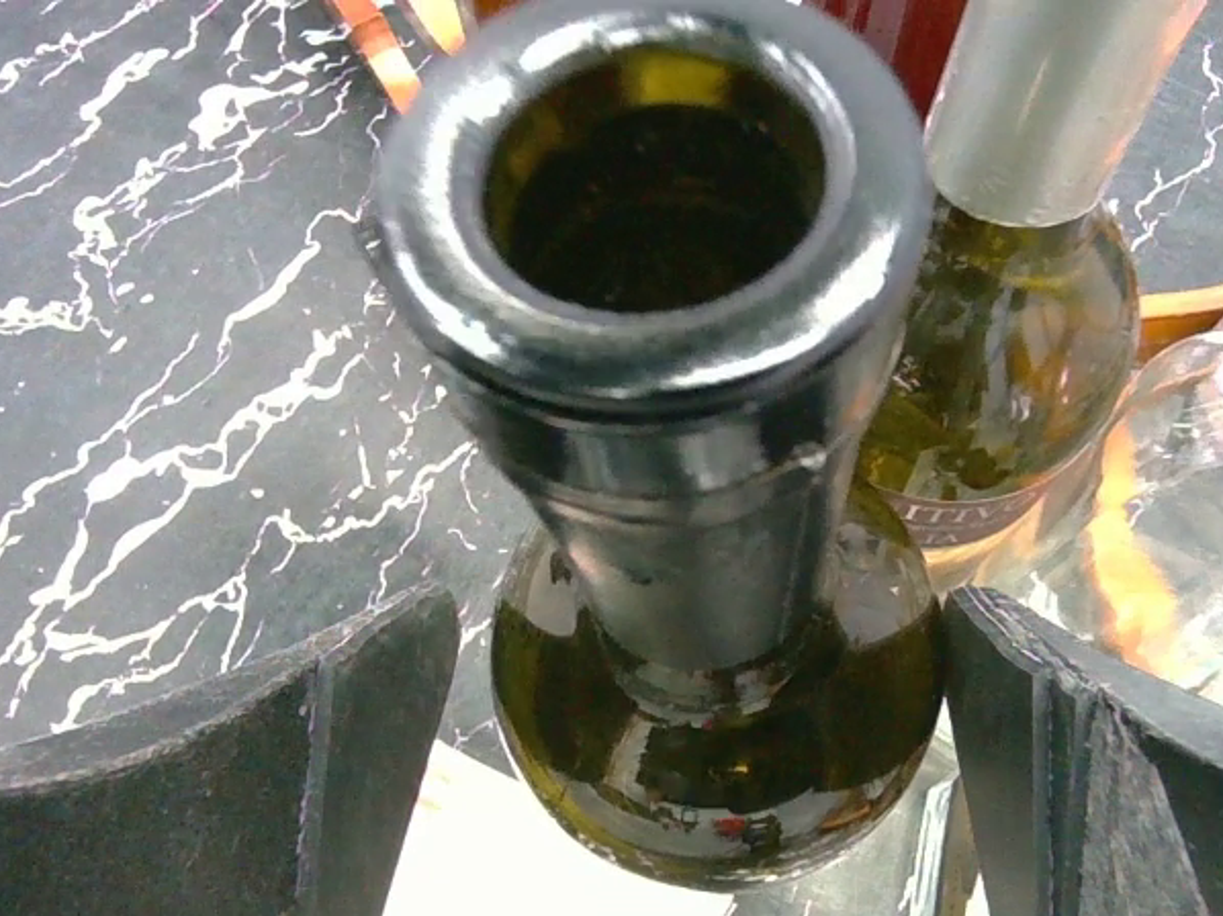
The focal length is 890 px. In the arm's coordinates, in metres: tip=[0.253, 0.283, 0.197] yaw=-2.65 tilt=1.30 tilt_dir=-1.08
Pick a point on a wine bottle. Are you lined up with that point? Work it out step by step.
Wine bottle: pixel (657, 189)
Spot straight below the gripper: (699, 604)
Offset right in the image ≈ -0.001 m
Offset up in the image ≈ 0.005 m
Image right, in the arm's axes = (cos(yaw), sin(yaw)) = (cos(-2.65), sin(-2.65)) = (-0.882, -0.472)
Image up, in the arm's axes = (-sin(yaw), cos(yaw)) = (0.472, -0.882)
Move = offset right × image right + offset up × image up = -0.001 × (-0.882, -0.472) + 0.005 × (0.472, -0.882) = (0.003, -0.004) m
New position = tip + move = (0.253, 0.283) + (0.003, -0.004) = (0.256, 0.279) m
Length of the move = √(0.003² + (-0.004)²) = 0.005 m
Lined up (within 0.02 m)? 0.005 < 0.02, so yes
